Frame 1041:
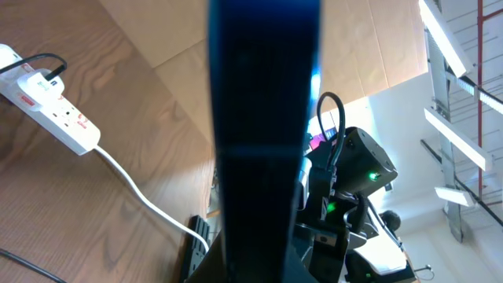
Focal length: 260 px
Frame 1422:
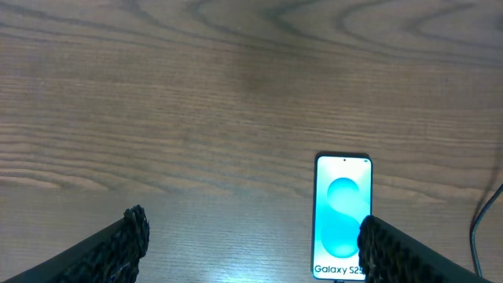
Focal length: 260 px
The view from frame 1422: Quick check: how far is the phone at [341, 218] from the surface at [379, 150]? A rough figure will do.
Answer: around 105mm
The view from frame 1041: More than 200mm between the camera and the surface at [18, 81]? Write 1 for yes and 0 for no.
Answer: 1
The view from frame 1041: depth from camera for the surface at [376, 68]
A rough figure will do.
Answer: around 781mm
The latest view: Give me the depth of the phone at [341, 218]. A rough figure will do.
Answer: around 326mm
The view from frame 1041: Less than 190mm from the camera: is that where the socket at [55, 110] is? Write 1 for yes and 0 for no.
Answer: 0
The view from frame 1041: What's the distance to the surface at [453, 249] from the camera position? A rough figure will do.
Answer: around 4387mm
